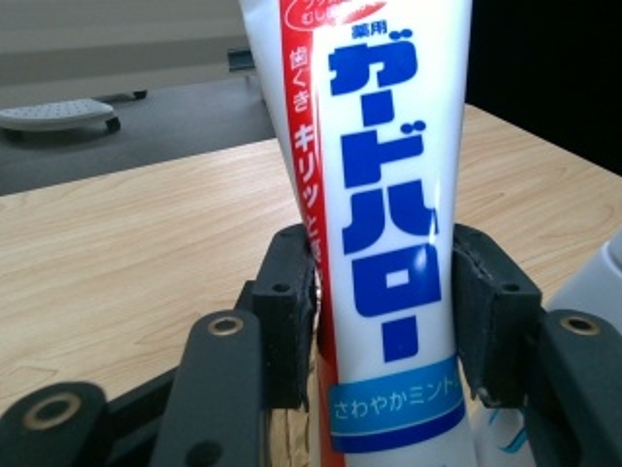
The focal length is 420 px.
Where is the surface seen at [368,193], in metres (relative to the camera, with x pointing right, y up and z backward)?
(0.012, 0.008, -0.087)

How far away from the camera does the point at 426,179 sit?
3.40 inches

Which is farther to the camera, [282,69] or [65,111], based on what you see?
[65,111]

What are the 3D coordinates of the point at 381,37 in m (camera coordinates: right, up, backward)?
(0.015, 0.040, -0.085)

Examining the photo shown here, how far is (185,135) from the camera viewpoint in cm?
164.4

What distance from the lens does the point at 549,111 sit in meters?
1.045

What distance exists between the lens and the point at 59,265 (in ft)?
0.916

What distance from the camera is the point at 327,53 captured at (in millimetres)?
87

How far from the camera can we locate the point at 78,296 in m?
0.259

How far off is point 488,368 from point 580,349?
18 millimetres

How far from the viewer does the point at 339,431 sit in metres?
0.087

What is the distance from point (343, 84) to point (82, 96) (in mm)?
1299

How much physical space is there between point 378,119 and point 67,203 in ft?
1.040

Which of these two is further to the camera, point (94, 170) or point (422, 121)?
point (94, 170)

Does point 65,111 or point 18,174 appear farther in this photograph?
point 65,111

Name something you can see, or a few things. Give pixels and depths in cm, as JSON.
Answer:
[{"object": "tube", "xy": [389, 195], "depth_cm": 8.7}]

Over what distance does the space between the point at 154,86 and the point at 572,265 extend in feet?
4.063

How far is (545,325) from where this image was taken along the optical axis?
6.9 centimetres
